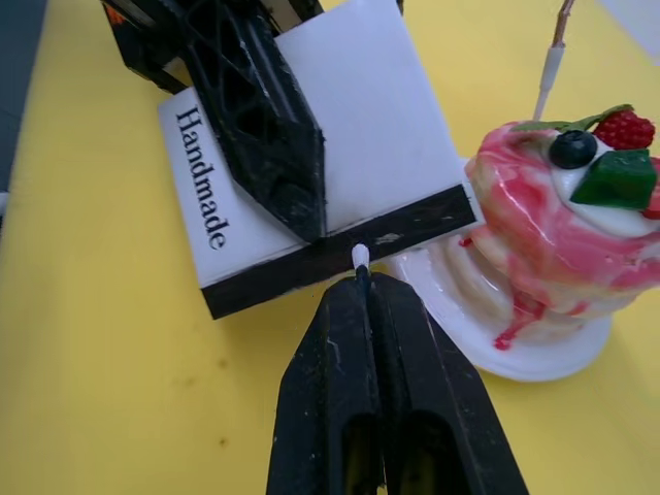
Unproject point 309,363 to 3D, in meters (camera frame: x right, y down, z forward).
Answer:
(-0.004, 0.020, 0.068)

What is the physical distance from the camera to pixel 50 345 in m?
0.141

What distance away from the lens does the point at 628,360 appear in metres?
0.195

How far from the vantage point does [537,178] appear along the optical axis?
0.145 metres

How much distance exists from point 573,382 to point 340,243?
142mm

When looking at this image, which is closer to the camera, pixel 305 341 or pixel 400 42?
pixel 305 341

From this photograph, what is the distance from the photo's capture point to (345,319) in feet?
0.240

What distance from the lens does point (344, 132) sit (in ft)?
0.372

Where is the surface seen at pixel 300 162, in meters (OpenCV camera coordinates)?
(-0.008, -0.023, 0.109)

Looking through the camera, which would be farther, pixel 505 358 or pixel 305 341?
pixel 505 358

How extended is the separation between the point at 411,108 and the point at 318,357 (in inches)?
3.00

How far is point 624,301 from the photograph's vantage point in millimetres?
148

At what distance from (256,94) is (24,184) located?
12.7 cm

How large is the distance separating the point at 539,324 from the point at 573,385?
43mm

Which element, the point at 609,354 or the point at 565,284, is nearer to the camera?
the point at 565,284

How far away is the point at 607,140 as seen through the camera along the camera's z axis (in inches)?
5.74

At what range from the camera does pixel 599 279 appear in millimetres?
136

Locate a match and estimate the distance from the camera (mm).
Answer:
(360, 259), 103 mm
